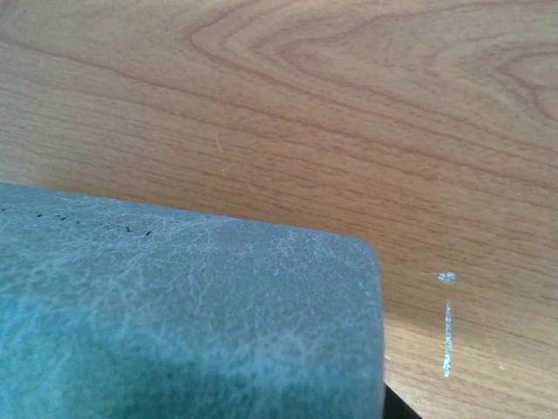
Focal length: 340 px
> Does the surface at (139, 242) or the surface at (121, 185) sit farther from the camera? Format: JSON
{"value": "surface at (121, 185)"}
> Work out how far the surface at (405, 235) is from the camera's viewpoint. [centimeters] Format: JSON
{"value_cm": 10.5}
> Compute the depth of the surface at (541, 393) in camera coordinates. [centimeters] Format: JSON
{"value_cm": 9.8}
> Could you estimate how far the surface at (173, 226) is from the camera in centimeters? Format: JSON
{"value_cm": 8.7}
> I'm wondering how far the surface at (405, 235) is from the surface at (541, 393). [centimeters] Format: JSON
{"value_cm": 5.9}
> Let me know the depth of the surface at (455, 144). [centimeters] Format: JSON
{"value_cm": 9.9}
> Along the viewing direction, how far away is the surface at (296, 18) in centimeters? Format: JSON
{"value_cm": 10.9}
